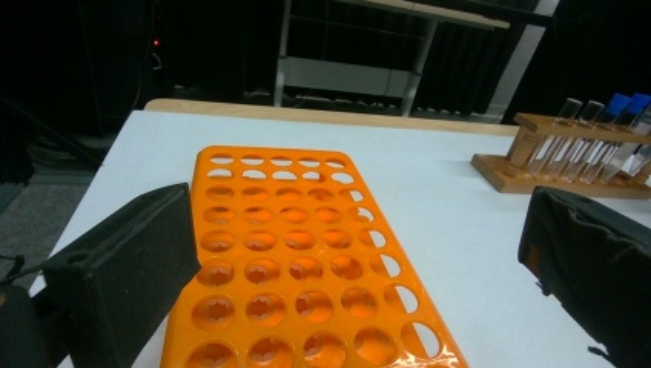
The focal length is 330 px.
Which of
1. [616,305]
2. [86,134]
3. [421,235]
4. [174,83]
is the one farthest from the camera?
[174,83]

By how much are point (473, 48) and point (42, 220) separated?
2583 mm

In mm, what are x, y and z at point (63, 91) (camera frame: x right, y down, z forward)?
(-924, -331, 1166)

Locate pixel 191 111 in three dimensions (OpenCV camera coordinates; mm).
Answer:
(-189, -104, 469)

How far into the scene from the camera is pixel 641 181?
17.38 inches

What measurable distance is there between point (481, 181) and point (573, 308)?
0.355 meters

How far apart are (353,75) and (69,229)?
175.4 centimetres

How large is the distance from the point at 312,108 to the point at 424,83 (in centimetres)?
87.2

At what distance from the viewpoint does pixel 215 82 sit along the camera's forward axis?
5.796 ft

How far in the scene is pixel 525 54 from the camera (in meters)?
2.515

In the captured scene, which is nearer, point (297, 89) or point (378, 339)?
point (378, 339)

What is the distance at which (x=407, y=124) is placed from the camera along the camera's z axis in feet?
1.891

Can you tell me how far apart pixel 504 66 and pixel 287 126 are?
262.1 centimetres

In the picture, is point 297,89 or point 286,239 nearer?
point 286,239

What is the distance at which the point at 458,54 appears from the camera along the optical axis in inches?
92.53

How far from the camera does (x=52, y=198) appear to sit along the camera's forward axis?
1.133 m

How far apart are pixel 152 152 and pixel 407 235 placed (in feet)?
0.844

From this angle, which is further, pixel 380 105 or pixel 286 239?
pixel 380 105

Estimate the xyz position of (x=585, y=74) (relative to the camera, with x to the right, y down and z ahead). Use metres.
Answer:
(0.979, -0.417, 1.244)

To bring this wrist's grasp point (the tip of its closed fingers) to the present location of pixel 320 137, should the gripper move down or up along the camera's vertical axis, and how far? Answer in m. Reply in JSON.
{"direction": "up", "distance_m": 0.068}

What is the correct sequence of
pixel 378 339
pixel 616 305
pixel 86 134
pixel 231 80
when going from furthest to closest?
pixel 231 80
pixel 86 134
pixel 378 339
pixel 616 305

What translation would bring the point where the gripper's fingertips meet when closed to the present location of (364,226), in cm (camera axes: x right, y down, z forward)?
(1.5, 1.9, 9.9)

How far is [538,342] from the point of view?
22.0cm

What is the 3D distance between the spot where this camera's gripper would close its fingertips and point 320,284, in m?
0.070

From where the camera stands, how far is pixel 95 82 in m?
1.219

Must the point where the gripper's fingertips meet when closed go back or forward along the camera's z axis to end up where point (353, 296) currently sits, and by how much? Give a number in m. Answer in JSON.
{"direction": "forward", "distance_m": 0.055}

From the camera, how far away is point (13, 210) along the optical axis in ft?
3.462
